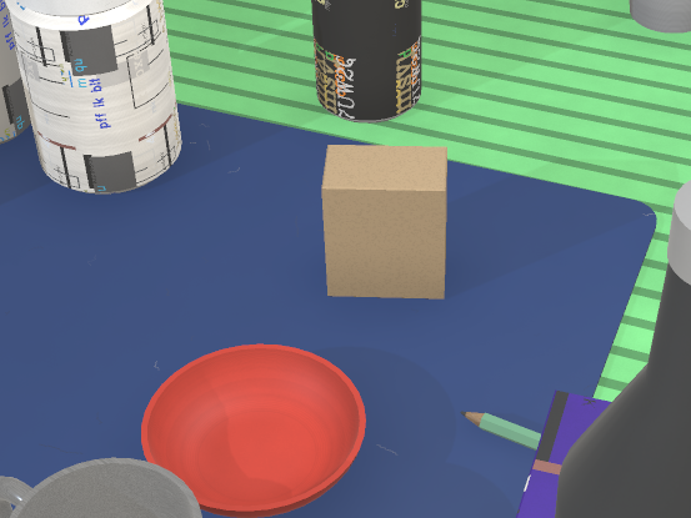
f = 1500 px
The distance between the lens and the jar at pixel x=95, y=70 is 814 mm.
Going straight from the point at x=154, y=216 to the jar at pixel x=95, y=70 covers 94 mm.
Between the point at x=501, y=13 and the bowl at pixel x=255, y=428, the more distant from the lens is the point at x=501, y=13.
